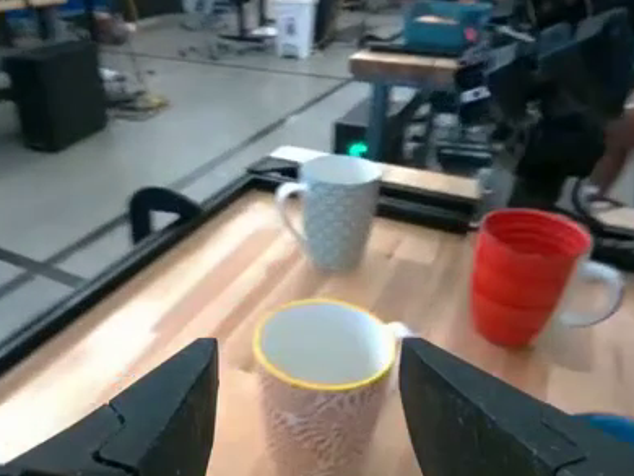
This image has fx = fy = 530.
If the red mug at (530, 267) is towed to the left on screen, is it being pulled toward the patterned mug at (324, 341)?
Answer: yes
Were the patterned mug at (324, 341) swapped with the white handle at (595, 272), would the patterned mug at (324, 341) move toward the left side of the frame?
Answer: no
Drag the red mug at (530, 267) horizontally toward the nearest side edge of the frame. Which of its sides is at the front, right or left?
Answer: right
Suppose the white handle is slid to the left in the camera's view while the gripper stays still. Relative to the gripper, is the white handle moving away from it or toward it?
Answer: toward it
